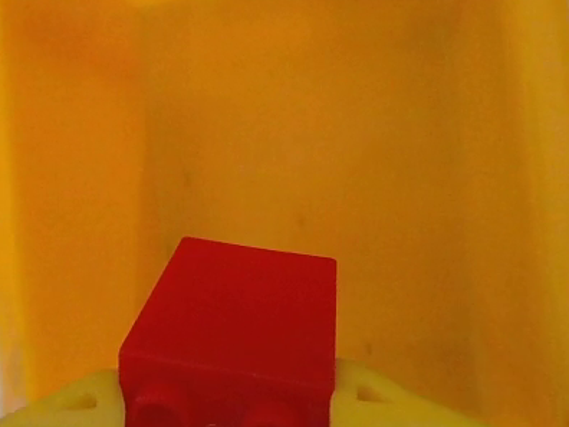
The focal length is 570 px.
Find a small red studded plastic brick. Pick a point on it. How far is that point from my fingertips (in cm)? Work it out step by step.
Where the fingertips would meet: pixel (223, 403), depth ≈ 9.3 cm
Small red studded plastic brick: pixel (229, 347), depth ≈ 8.1 cm
Ahead = object depth − fingertip depth = 8.1 − 9.3 = -1.2 cm
Right of the fingertips ≈ 0.1 cm
Down from the fingertips ≈ -1.3 cm
Distance = √(ahead² + right² + down²) = √((-1.2)² + 0.1² + (-1.3)²) = 1.8 cm
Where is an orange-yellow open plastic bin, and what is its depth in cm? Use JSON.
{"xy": [51, 131], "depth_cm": 14.5}
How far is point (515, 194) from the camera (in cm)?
10.6
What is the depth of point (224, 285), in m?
0.096
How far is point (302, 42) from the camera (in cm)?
18.2
